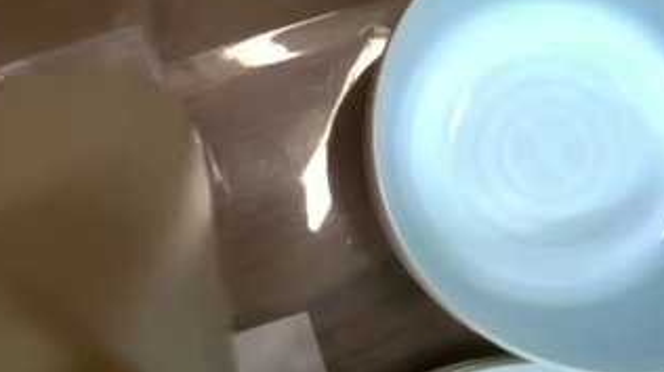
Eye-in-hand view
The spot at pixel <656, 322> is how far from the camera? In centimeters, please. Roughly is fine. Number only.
20
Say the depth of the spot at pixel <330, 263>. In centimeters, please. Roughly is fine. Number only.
24
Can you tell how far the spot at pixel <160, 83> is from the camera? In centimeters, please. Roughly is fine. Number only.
24
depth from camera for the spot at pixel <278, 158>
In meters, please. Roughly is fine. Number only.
0.24
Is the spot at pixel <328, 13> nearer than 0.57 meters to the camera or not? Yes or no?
yes
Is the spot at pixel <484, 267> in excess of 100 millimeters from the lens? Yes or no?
yes
